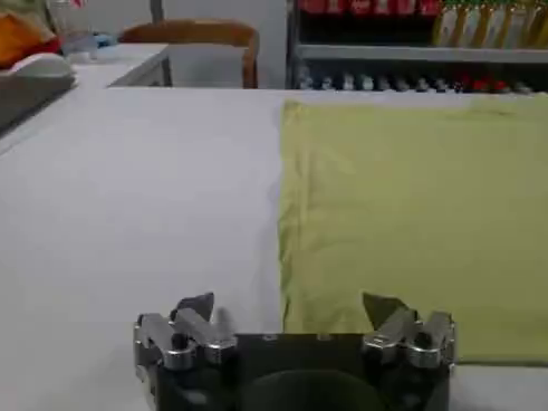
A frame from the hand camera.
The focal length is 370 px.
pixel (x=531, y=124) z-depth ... 19.6 inches
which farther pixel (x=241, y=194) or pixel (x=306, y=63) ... pixel (x=306, y=63)
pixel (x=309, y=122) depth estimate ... 19.5 inches
